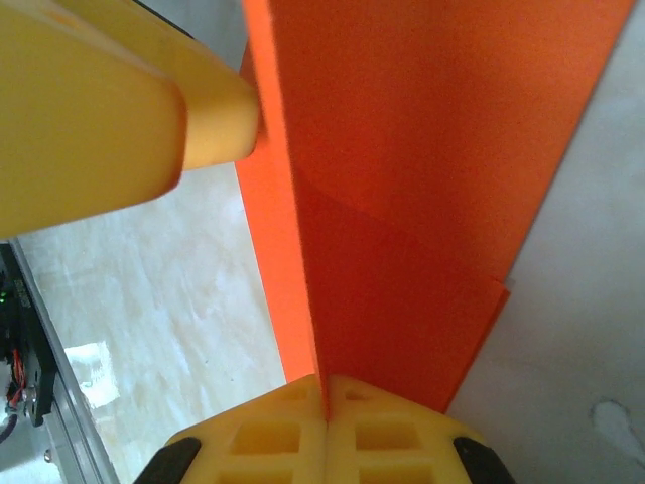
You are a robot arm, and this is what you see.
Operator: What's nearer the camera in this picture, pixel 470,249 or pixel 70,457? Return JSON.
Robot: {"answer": "pixel 470,249"}
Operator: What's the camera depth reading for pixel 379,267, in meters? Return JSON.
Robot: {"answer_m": 0.089}
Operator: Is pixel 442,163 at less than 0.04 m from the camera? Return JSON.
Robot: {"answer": false}
